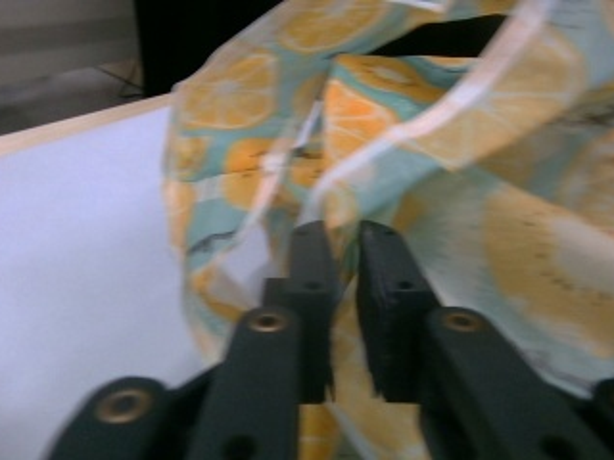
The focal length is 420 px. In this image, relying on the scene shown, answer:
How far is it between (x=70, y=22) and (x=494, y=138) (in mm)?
1695

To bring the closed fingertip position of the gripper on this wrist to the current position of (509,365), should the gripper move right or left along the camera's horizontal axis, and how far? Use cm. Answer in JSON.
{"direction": "right", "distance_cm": 2.0}

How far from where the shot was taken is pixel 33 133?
38.6cm

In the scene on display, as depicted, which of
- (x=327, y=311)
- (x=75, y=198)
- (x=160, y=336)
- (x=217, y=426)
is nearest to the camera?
(x=217, y=426)

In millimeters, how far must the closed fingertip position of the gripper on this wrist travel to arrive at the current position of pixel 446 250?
30

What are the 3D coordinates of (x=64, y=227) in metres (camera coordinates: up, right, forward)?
(0.002, -0.165, 0.279)

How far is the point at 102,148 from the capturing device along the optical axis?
1.175 feet

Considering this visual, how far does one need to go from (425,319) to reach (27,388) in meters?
0.205

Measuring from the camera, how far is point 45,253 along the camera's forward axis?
10.16 inches

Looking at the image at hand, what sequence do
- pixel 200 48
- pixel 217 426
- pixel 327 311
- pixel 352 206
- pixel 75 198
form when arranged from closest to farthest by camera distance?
1. pixel 217 426
2. pixel 327 311
3. pixel 352 206
4. pixel 75 198
5. pixel 200 48

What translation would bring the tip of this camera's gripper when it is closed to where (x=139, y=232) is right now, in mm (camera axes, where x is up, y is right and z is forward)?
(6, -125, 175)

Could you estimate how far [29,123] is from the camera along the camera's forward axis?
155.9 centimetres

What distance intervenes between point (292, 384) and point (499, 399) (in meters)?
0.027

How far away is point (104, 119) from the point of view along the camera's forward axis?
0.428m

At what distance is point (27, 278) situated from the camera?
242 millimetres

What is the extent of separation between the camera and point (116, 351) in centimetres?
21.7

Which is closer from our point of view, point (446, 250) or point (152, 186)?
point (446, 250)

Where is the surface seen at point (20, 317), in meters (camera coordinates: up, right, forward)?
(-0.047, -0.156, 0.222)

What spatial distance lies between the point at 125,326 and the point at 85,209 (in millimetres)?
112

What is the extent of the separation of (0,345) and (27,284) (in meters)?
0.042

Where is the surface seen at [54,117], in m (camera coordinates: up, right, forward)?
(0.444, -0.998, 1.624)

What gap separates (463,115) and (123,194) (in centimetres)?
28.0

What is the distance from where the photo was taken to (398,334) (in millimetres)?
75

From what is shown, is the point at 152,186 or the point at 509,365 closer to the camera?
the point at 509,365

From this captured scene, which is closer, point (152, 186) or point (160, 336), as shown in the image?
point (160, 336)

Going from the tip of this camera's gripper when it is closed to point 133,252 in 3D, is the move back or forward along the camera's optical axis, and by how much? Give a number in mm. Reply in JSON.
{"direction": "forward", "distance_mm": 160}

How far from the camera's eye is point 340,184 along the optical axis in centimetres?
10.8
